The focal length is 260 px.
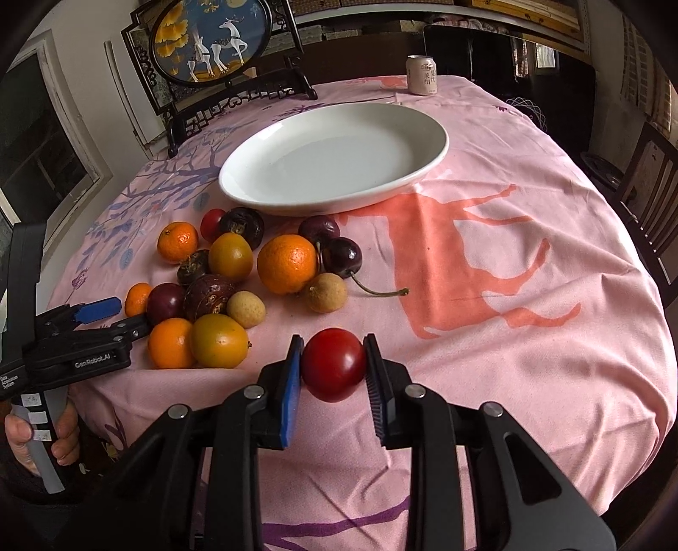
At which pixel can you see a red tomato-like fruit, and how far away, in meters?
(334, 364), 0.103 meters

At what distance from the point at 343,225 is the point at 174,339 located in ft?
0.511

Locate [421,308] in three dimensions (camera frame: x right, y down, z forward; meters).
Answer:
(0.054, 0.020, 0.156)

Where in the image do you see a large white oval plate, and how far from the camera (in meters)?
[428, 126], 0.255 meters

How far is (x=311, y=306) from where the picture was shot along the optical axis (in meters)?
0.160

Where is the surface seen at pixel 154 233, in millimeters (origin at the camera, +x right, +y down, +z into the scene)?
(-237, -56, 280)

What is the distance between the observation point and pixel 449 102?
356 millimetres

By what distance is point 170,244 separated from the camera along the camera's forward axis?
0.209 m

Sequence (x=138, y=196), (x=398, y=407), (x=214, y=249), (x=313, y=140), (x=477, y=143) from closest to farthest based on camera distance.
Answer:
(x=398, y=407), (x=214, y=249), (x=477, y=143), (x=313, y=140), (x=138, y=196)

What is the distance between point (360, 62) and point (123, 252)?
123.8 centimetres

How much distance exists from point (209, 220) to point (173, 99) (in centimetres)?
177.3

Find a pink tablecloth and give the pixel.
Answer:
(508,263)

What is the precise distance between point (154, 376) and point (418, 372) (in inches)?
6.18

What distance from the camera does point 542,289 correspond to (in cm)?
14.0

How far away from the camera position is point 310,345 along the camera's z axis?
111 millimetres

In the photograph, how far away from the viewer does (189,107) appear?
48.6 centimetres

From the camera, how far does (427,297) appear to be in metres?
0.159

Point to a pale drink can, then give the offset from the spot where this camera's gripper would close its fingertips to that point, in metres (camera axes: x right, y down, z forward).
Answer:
[421,75], offset (0.175, -0.448, 0.265)

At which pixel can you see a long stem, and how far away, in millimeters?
(378, 291), 170 millimeters

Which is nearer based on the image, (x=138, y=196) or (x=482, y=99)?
(x=482, y=99)

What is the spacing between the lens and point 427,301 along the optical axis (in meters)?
0.157

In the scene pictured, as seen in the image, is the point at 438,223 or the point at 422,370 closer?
the point at 422,370
